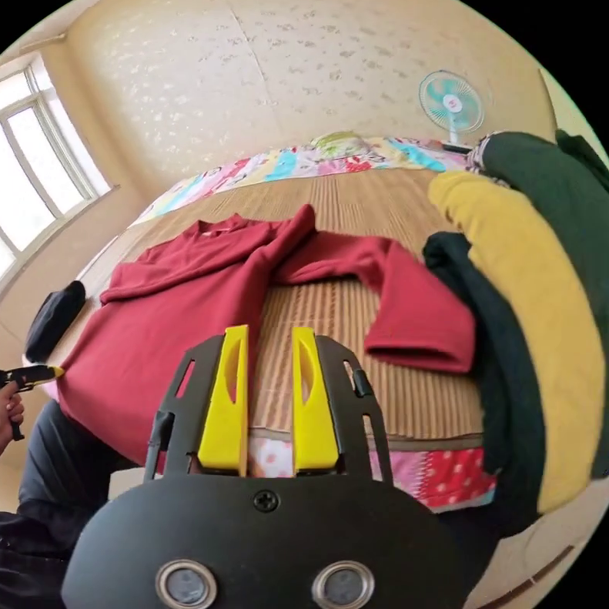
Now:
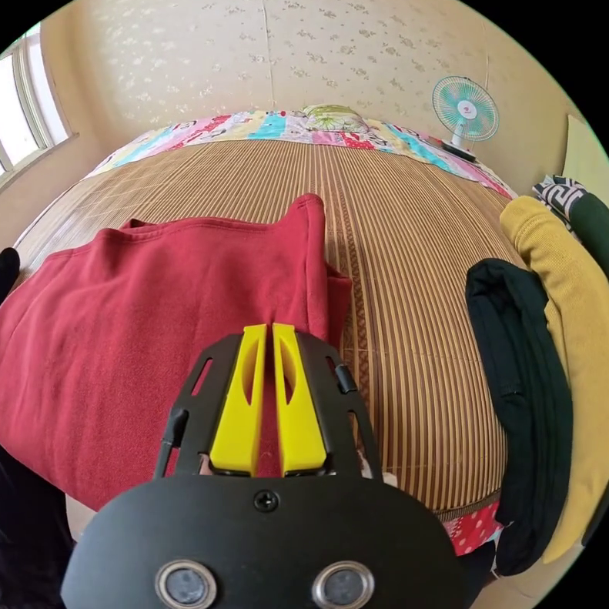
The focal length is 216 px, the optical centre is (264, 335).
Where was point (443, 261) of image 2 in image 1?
[417, 253]
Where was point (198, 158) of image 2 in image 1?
[225, 204]
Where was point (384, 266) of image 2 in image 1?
hidden
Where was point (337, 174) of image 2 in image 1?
[333, 201]
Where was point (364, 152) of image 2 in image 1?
[361, 174]
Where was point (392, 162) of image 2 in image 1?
[385, 178]
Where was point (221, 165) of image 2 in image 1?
[243, 209]
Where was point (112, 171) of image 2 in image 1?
[157, 218]
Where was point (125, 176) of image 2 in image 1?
[168, 223]
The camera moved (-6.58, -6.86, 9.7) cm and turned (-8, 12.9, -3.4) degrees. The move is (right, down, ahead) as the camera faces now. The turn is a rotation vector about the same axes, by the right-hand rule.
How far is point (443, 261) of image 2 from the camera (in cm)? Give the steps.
Same point in image 1: (417, 253)
Lens distortion: too large to triangulate
Depth: about 25.0 cm
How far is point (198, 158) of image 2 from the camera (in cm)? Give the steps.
Same point in image 1: (225, 204)
Lens distortion: too large to triangulate
Depth: about 50.7 cm
